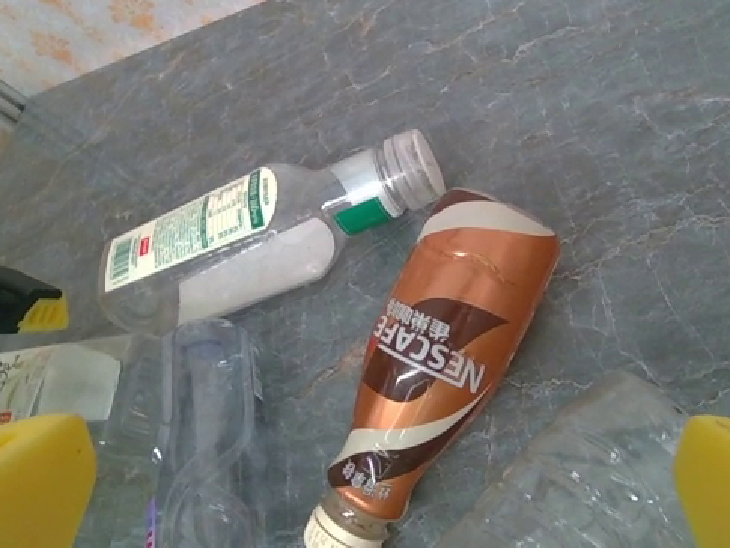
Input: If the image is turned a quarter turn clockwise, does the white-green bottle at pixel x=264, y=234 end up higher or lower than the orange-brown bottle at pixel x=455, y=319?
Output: Higher.
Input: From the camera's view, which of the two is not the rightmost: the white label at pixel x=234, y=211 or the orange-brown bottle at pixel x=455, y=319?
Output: The white label.
